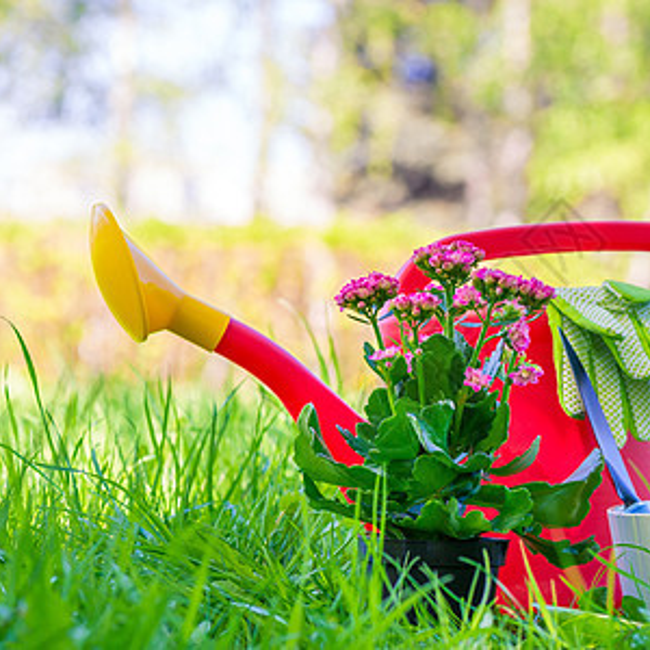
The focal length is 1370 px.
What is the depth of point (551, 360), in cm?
117.3
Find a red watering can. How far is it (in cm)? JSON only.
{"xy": [527, 408], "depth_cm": 116.3}
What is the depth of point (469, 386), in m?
1.02
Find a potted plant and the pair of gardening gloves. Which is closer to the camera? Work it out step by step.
Potted plant: at (447, 425), depth ≈ 99.2 cm
Pair of gardening gloves: at (618, 352), depth ≈ 115.4 cm
Comparison: 99.2 < 115.4
Closer: potted plant
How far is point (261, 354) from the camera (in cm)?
114.0
